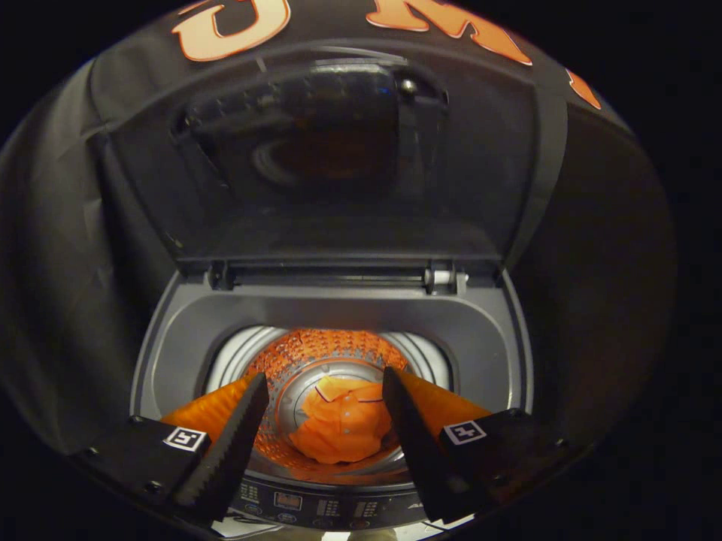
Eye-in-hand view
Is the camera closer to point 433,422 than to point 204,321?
Yes.
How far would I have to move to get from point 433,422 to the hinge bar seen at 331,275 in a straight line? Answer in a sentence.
The Euclidean distance from point 433,422 to the hinge bar seen at 331,275 measures 15.3 centimetres.
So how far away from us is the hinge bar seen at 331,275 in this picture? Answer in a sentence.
The picture puts the hinge bar seen at 331,275 at a depth of 20.6 centimetres.
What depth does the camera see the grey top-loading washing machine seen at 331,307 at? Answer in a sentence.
Measured from the camera, the grey top-loading washing machine seen at 331,307 is 20.3 centimetres away.
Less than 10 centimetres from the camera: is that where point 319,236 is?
No.
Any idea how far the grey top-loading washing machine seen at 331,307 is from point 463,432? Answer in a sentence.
The straight-line distance between the grey top-loading washing machine seen at 331,307 and point 463,432 is 15.5 centimetres.
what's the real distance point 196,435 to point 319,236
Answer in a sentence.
In the real scene, point 196,435 and point 319,236 are separated by 18.3 centimetres, point to point.
